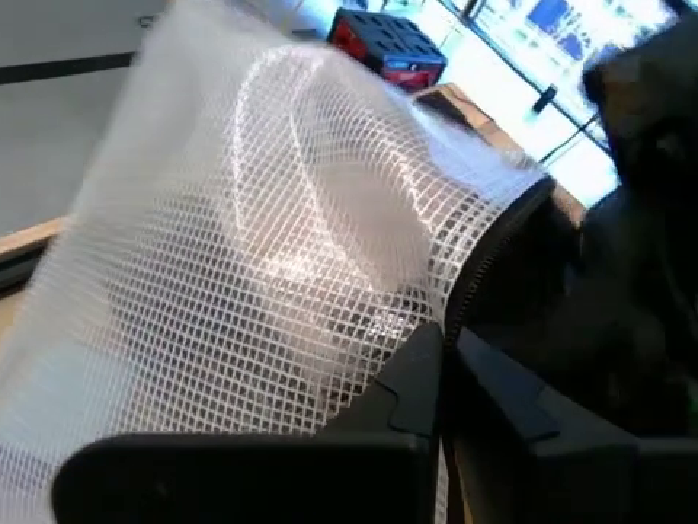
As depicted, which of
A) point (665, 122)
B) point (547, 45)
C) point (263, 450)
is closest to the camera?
point (263, 450)

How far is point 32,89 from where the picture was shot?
1375 millimetres

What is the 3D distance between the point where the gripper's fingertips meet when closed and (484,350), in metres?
0.023

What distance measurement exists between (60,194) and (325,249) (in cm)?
132.0

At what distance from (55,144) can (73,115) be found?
0.414 ft

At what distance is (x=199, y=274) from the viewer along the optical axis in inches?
5.52

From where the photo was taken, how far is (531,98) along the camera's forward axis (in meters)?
2.879

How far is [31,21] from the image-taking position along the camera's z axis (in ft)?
4.967

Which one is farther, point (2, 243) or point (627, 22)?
point (627, 22)

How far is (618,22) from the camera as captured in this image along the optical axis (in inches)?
100.74

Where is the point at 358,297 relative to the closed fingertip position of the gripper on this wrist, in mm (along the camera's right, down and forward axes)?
(-17, -11, 18)

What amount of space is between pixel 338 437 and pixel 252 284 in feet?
0.333

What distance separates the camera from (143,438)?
1.47 inches

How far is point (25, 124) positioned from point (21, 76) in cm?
18.6

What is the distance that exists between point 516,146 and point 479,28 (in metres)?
2.731

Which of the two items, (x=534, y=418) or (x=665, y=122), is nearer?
(x=534, y=418)

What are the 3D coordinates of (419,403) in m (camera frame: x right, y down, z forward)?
(0.010, 0.020, 0.067)

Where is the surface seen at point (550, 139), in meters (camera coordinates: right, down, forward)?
(1.183, -0.722, 2.668)

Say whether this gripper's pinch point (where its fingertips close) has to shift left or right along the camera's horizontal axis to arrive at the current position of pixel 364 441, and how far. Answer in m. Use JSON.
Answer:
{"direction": "left", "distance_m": 0.019}

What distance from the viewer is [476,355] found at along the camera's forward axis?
8.4 centimetres

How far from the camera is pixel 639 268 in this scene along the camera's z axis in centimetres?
12.2

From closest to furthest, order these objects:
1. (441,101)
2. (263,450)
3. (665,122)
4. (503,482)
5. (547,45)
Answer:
(263,450)
(503,482)
(665,122)
(441,101)
(547,45)

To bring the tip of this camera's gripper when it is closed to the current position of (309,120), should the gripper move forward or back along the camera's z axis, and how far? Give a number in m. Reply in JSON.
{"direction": "forward", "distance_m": 0.038}

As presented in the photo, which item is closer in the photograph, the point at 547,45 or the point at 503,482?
the point at 503,482

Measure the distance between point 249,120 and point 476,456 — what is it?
0.120m

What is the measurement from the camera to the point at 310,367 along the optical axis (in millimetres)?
125

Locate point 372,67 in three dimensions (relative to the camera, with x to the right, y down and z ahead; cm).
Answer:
(11.1, -86.3, 209.3)
